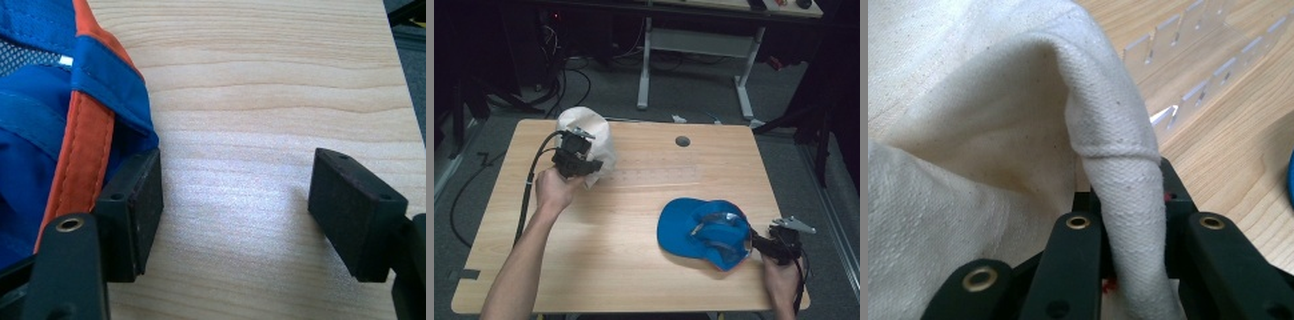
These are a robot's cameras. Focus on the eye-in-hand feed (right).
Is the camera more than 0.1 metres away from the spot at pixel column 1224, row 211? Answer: yes
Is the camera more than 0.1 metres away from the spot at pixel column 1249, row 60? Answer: yes
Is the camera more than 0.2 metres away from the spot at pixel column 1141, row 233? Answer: no
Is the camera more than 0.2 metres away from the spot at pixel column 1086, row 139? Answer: no
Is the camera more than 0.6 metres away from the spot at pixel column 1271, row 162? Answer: no
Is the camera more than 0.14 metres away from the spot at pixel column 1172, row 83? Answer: yes
